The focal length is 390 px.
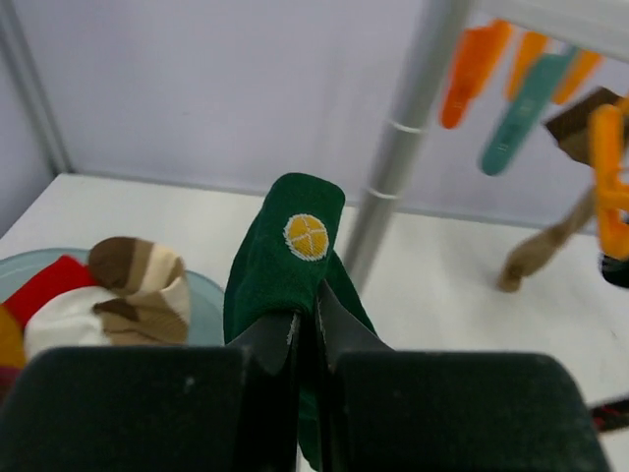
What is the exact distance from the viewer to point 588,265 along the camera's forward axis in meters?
0.58

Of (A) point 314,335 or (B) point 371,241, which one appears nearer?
(A) point 314,335

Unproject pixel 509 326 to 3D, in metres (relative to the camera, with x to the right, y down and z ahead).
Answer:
(0.244, 0.112, 0.483)

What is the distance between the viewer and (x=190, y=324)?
38.1 cm

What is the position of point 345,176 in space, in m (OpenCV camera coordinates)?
(0.047, -0.098, 0.614)

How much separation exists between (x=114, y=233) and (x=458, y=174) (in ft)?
1.67

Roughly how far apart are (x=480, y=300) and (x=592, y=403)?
0.16 m

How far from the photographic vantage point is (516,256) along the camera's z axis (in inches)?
19.18

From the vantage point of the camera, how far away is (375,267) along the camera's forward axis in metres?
0.53

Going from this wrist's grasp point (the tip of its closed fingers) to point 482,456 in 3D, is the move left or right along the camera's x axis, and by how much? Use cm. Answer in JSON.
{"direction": "right", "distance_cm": 1.6}

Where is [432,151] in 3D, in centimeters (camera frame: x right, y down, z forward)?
(17.6, -12.9, 57.6)

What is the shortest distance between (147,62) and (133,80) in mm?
36

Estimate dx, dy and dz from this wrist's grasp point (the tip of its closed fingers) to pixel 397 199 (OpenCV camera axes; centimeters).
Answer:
(5.2, -4.1, 7.8)

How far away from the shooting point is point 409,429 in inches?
1.21

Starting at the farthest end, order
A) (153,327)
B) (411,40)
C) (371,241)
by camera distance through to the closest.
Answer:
(411,40), (153,327), (371,241)

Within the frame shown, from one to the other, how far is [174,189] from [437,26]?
0.50 metres

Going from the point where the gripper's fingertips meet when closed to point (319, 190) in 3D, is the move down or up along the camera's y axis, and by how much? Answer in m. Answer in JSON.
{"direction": "up", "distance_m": 0.036}

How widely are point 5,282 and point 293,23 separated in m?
0.41

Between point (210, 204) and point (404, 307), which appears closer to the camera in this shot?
point (404, 307)

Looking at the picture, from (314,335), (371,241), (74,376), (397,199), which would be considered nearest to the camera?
(74,376)

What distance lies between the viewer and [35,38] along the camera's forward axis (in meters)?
0.48

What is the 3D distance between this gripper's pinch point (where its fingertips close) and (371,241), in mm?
109

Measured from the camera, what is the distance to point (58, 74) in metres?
0.51

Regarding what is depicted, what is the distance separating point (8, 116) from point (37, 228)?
0.15 m

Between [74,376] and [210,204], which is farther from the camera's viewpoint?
[210,204]

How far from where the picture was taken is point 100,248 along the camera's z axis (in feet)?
1.12

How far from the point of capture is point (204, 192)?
598 mm
